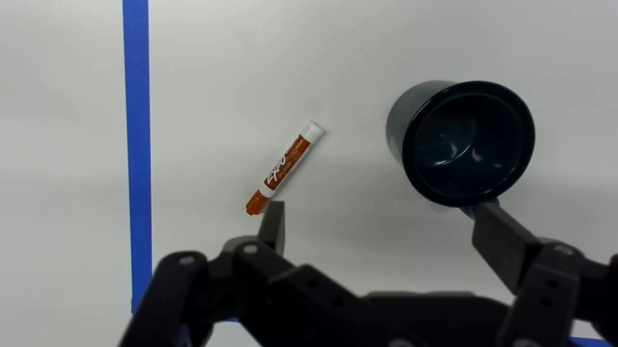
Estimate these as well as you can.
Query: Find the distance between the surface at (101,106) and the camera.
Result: 35.5 centimeters.
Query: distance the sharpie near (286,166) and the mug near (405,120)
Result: 12.7 centimeters.
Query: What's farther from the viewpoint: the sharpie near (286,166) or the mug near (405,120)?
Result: The sharpie.
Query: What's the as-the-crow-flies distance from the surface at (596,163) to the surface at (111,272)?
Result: 55.5 centimeters.
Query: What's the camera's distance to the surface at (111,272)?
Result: 41.4 centimeters.
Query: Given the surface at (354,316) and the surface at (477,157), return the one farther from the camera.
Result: The surface at (477,157).
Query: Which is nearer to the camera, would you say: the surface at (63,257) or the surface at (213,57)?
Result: The surface at (213,57).
